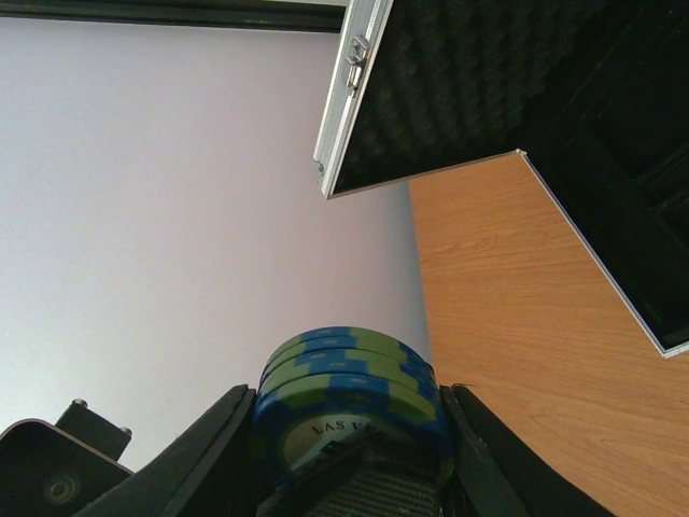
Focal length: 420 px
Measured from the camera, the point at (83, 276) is 54 cm away.
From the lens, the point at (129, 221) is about 56 cm away.
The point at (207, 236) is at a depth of 59 cm.
